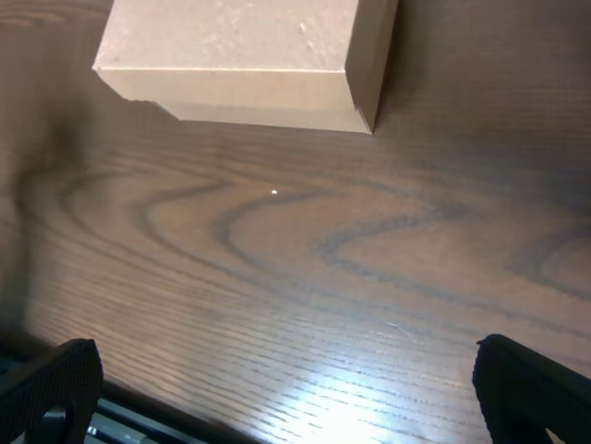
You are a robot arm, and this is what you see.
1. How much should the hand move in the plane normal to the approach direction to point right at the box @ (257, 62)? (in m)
left 0.017 and up 0.058
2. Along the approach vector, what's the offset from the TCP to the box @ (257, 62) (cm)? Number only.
18.9
